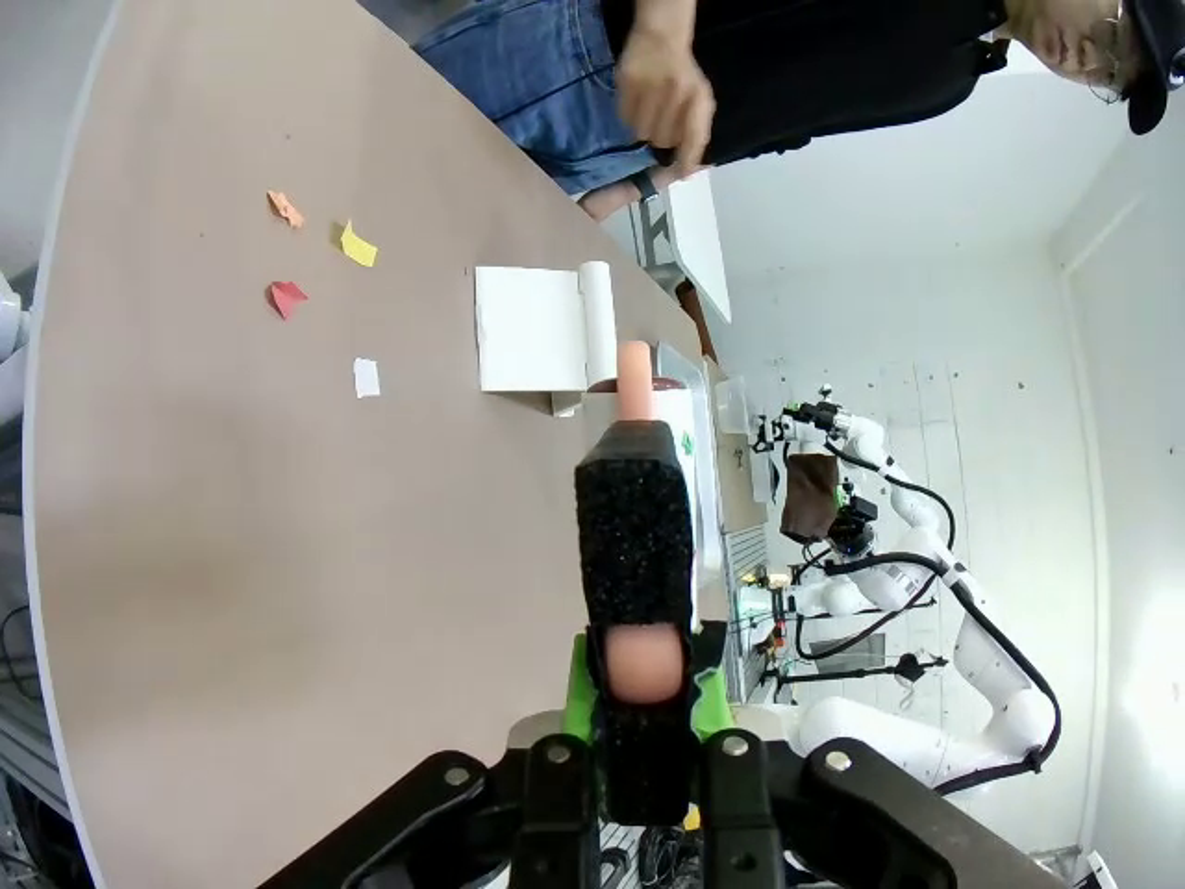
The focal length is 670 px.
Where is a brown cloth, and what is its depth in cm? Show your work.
Position in the image: (811, 473)
Edges: (807, 544), (814, 455)
Size in the image = √((814 - 807)² + (544 - 455)²) = 89 px
Actual size ≈ 15.0 cm
Distance from the camera = focal length · actual size / size in the image = 670 · 15.0 / 89 = 112.9 cm
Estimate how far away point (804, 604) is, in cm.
225.5
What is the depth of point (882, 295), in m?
3.871
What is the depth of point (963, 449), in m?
3.618
